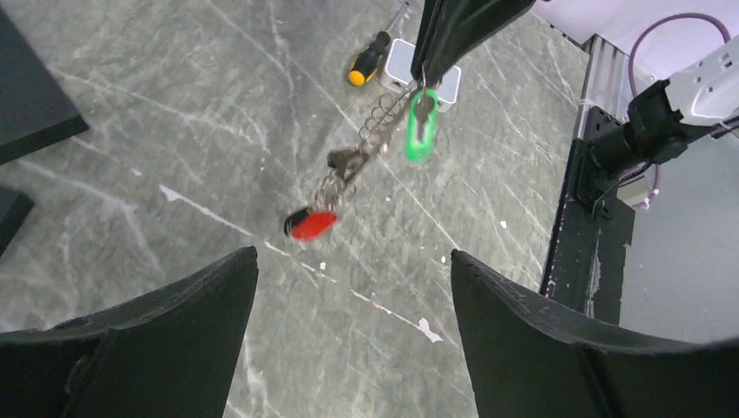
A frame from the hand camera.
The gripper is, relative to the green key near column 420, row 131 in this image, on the left.
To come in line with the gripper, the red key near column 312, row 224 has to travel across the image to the right.
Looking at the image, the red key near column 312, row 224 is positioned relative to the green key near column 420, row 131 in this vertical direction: down.
